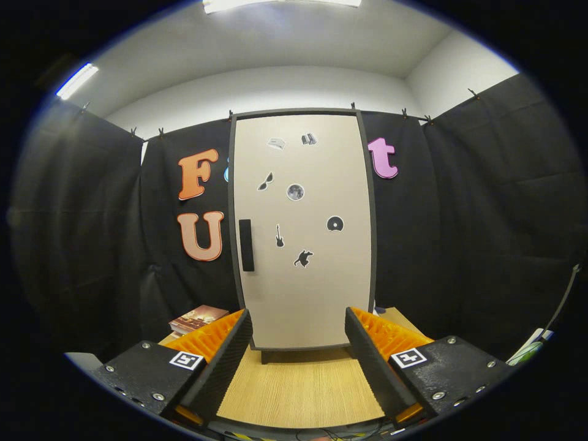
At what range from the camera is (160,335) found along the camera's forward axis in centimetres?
78.7

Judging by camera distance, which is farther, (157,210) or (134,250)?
(157,210)

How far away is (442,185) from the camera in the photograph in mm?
915

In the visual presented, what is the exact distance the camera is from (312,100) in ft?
4.215

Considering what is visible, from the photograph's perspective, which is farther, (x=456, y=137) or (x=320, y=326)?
(x=456, y=137)

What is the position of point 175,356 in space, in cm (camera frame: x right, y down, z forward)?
(-5.9, 7.4, 6.2)

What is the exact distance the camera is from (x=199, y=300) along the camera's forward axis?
999mm

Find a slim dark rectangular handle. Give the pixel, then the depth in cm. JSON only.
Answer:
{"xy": [246, 245], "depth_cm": 45.6}

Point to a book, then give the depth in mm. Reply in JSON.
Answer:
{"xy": [198, 319], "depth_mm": 679}

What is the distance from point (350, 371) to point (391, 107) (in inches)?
79.56

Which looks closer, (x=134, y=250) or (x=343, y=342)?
(x=343, y=342)

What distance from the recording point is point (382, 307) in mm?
934

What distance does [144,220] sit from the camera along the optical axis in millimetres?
933

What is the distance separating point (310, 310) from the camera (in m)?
0.480

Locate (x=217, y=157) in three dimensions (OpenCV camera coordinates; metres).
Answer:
(-0.419, -0.399, 0.992)

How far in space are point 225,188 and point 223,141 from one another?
1.049 ft

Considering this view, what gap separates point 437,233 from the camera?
927 mm

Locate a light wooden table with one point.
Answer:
[301,386]

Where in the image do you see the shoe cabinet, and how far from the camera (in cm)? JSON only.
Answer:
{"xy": [304, 233], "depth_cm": 46.7}

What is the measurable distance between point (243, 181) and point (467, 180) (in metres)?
1.074

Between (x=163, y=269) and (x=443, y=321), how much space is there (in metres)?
1.702
